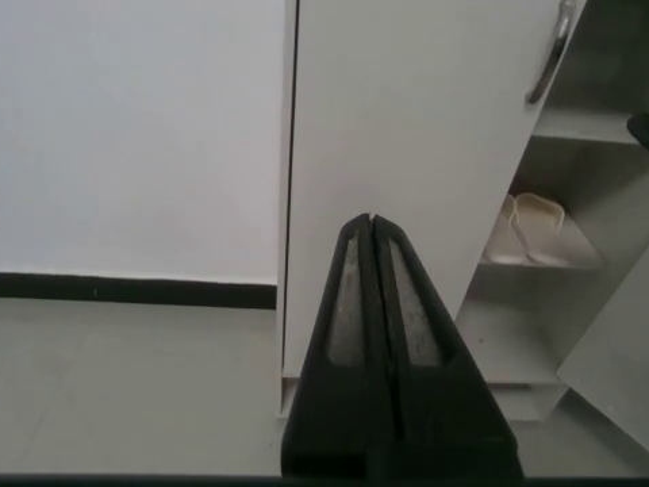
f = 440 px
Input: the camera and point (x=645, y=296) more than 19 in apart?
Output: Yes.
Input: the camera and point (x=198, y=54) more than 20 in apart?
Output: Yes.
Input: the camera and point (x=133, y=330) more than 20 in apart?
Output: Yes.
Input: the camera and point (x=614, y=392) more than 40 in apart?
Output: No.
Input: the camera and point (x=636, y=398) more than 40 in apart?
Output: No.
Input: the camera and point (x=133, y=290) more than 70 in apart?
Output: No.
